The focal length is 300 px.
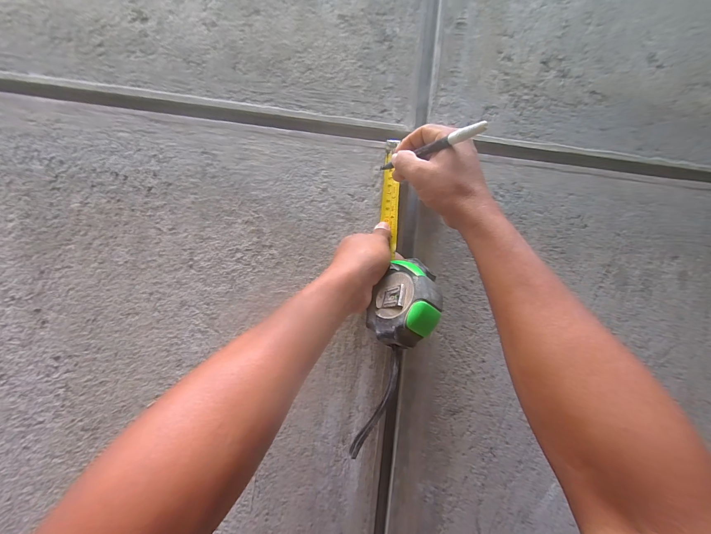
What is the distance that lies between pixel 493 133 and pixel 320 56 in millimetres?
245

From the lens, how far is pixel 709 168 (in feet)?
1.33

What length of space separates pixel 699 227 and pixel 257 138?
60.0 centimetres

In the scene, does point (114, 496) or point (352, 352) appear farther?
point (352, 352)

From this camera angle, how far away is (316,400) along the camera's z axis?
384 mm

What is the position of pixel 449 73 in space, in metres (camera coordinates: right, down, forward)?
(0.123, -0.253, 0.392)

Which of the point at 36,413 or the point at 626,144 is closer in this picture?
the point at 36,413

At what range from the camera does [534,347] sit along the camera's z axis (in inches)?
8.77

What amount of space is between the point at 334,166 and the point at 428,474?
0.42 m

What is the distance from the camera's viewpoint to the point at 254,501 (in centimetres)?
37.6

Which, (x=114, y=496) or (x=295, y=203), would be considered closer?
(x=114, y=496)

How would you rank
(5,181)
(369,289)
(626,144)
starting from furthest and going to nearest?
1. (626,144)
2. (5,181)
3. (369,289)

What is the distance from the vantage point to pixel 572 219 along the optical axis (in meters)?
0.41

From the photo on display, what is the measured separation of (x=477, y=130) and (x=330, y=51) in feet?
0.80

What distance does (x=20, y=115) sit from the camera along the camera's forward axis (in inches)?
14.01

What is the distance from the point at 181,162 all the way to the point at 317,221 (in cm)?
18.2

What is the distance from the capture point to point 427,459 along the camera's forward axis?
39.6 cm

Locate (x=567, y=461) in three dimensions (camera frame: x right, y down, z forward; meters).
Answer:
(0.143, 0.131, 0.203)

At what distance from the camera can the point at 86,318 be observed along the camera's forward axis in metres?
0.36

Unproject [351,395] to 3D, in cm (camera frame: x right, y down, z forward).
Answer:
(-0.5, 16.6, 38.8)

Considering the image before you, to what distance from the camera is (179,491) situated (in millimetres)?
151

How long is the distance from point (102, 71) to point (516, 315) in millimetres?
532

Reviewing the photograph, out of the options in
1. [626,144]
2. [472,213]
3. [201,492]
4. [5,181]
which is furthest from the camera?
[626,144]
